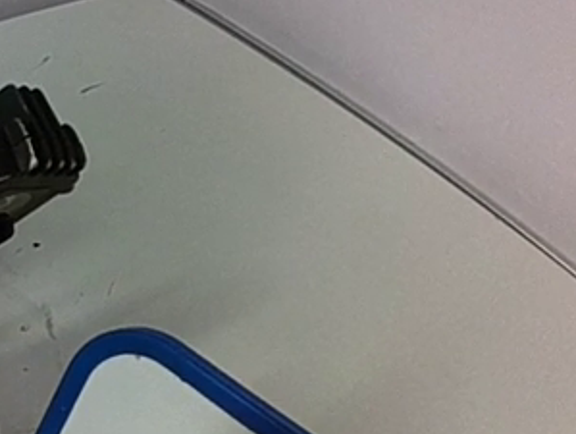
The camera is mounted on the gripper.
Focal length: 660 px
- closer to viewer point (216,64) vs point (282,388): point (282,388)
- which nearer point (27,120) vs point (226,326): point (27,120)
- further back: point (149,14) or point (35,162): point (149,14)
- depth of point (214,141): 0.546 m
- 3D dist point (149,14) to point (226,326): 0.418 m
